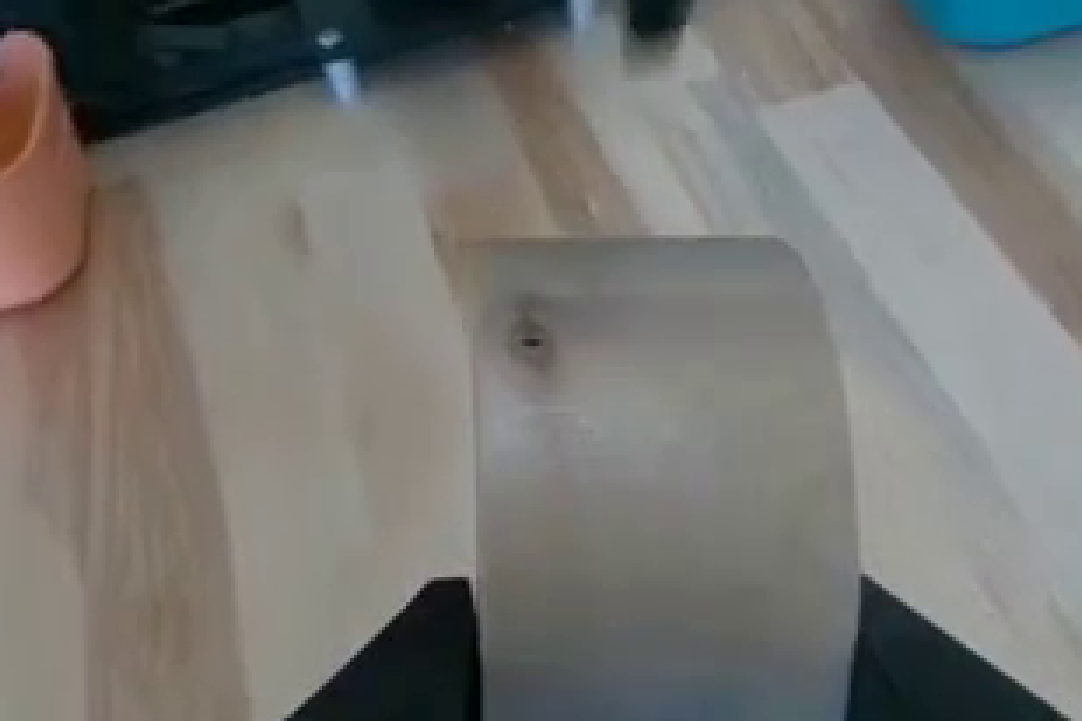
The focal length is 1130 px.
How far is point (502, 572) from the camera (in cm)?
9.1
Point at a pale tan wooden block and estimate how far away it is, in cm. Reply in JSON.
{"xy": [649, 516], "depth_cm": 9.1}
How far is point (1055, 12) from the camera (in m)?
0.42
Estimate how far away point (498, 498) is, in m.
0.09
